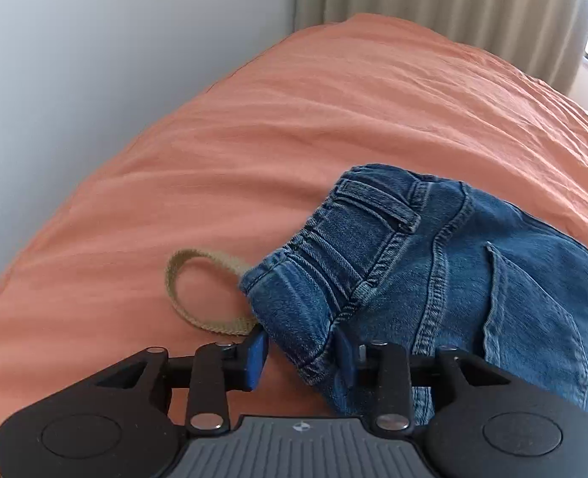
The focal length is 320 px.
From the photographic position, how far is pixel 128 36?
0.639m

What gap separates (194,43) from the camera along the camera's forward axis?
2.885 ft

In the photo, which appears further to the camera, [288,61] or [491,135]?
[288,61]

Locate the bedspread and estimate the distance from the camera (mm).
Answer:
(256, 141), 307 mm

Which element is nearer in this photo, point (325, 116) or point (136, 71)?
point (325, 116)

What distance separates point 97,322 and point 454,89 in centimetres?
57.7

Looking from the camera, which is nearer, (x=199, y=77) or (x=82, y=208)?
(x=82, y=208)

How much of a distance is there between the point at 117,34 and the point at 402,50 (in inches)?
27.81

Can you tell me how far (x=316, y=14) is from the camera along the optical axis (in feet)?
4.278

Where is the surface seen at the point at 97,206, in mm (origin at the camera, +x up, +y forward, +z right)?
(32, 253, -183)

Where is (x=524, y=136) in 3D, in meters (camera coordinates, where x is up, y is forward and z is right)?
(0.170, 0.387, 0.367)

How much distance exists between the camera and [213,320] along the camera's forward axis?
0.190 meters

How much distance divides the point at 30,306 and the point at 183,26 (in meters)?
0.964

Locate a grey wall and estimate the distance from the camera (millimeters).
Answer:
(67, 78), 534 millimeters

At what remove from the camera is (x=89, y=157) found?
70.4 centimetres

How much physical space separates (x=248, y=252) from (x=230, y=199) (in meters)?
0.059

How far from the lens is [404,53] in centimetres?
53.4

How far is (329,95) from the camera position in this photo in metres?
0.380

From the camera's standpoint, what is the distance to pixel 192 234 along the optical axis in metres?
0.234
